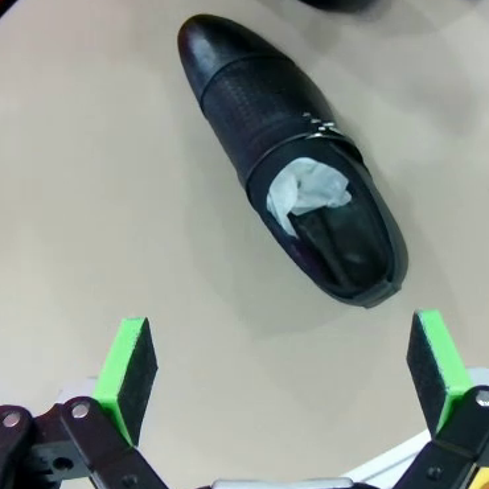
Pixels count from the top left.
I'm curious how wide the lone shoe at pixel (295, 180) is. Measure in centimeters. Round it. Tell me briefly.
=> For the lone shoe at pixel (295, 180), the width is 7 cm.
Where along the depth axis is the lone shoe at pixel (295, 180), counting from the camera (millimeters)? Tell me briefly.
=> In camera coordinates, the lone shoe at pixel (295, 180) has a depth of 322 mm.
